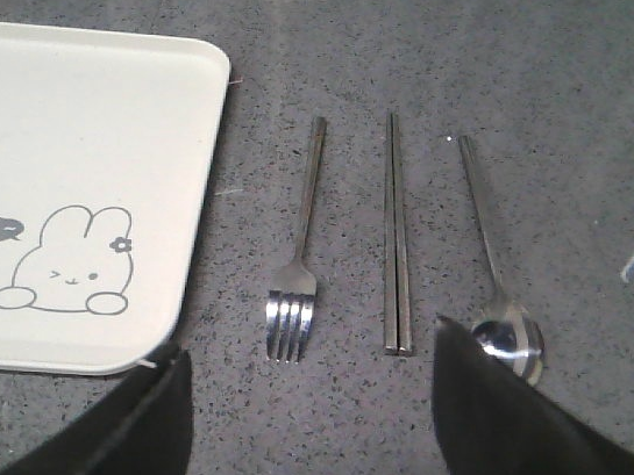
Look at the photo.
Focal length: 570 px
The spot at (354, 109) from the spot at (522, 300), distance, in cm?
17.5 cm
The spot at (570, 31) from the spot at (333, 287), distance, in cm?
33.4 cm
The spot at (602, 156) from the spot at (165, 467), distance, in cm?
37.8 cm
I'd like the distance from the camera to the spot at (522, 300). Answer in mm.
316 mm
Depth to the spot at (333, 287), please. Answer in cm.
31.2 cm
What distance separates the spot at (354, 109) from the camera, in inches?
15.9 in
